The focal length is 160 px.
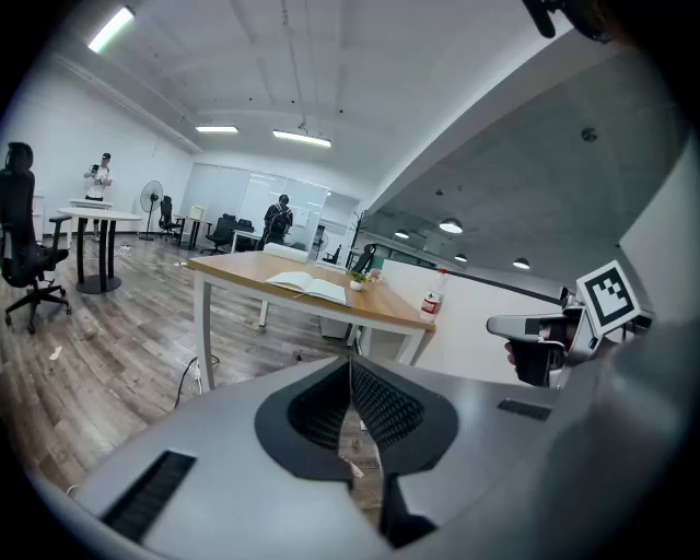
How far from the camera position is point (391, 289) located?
46.19 inches

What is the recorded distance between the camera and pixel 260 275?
22.92 inches

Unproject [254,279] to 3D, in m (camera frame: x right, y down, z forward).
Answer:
(-0.318, 0.013, 0.517)

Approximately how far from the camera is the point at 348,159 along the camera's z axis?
3622 mm

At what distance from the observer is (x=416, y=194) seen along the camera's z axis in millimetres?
3841

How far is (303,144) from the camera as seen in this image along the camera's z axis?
3.381 m

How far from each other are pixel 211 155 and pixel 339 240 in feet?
14.618

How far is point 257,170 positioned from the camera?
349.6cm

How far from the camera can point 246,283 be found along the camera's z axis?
1.665 ft

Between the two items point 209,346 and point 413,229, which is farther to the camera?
point 413,229

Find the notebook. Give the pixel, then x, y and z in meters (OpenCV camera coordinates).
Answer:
(311, 288), at (-0.132, 0.045, 0.583)

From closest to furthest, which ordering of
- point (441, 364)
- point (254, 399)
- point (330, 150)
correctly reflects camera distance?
point (254, 399) → point (441, 364) → point (330, 150)

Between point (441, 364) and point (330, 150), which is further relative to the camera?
point (330, 150)

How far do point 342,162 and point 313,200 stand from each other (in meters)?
1.234

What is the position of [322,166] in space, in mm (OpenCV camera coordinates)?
(-649, -2744, 3690)

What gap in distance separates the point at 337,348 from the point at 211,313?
1.300 m

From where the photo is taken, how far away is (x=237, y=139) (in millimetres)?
3115

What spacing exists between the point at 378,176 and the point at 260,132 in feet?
10.401
